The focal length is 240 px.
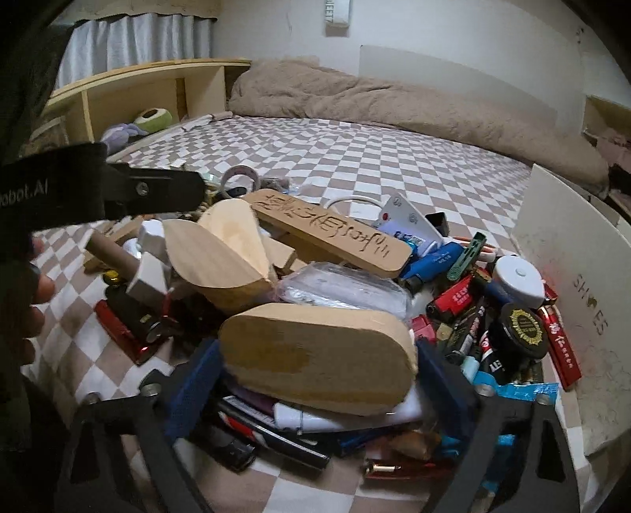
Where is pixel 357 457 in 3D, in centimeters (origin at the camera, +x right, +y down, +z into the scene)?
(2.0, 9.4, 9.6)

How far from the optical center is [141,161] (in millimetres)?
462

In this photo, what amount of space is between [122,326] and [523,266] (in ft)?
1.115

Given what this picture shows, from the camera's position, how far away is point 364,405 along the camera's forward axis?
8.6 centimetres

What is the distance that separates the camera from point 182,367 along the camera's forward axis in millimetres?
81

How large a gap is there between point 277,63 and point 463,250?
1156 mm

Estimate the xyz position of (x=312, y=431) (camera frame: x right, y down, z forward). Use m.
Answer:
(-0.003, 0.070, 0.090)

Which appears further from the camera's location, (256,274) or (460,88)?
(460,88)

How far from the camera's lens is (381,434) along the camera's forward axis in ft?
0.328

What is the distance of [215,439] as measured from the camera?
9.1 cm

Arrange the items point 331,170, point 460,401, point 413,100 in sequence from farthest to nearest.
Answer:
point 413,100, point 331,170, point 460,401

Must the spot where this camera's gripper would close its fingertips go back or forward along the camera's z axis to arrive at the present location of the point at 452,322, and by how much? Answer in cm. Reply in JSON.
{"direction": "forward", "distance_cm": 2.0}

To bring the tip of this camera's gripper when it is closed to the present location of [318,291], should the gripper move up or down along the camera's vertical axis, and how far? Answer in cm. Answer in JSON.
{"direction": "up", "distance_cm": 2.6}

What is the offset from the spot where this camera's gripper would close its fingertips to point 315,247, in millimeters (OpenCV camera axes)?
(-3, -55, 58)

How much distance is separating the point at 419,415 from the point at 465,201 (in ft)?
1.194

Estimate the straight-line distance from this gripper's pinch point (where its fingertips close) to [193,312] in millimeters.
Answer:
81

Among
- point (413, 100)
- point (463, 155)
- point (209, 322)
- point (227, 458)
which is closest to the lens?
point (227, 458)

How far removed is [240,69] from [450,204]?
1.228 metres

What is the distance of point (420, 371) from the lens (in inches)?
3.65

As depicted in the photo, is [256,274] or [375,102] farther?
[375,102]

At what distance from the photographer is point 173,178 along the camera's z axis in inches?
3.11

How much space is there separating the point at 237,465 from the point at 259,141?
25.61 inches

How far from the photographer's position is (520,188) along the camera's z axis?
43.8cm

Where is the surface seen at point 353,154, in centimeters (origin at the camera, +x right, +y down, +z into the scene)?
(7.6, -25.2, 47.9)

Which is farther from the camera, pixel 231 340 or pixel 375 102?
pixel 375 102

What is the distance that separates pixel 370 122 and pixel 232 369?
97.3 cm

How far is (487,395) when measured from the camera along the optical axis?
2.45 inches
